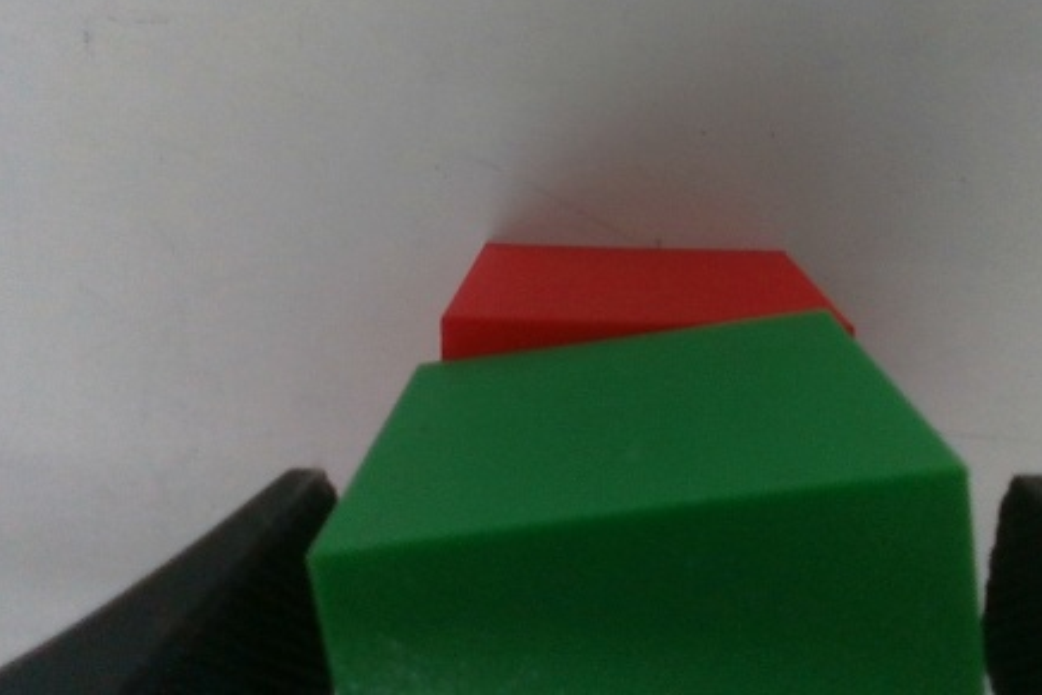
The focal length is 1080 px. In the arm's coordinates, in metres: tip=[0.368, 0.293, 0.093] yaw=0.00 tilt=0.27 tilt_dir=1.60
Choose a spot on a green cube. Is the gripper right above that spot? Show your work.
Green cube: pixel (651, 514)
Spot straight below the gripper: (657, 561)
Error right in the picture ≈ -0.002 m
Error up in the picture ≈ 0.017 m
Picture right, in the arm's axes = (cos(yaw), sin(yaw)) = (cos(0.00), sin(0.00)) = (1.000, 0.000)
Picture up, in the arm's axes = (-sin(yaw), cos(yaw)) = (0.000, 1.000)
Move = error right * picture right + error up * picture up = -0.002 * (1.000, 0.000) + 0.017 * (0.000, 1.000) = (-0.002, 0.017) m
New position = tip + move = (0.368, 0.293) + (-0.002, 0.017) = (0.366, 0.310) m
Distance to move = sqrt((-0.002)^2 + 0.017^2) = 0.017 m
Lined up (within 0.02 m)? 0.017 < 0.02, so yes
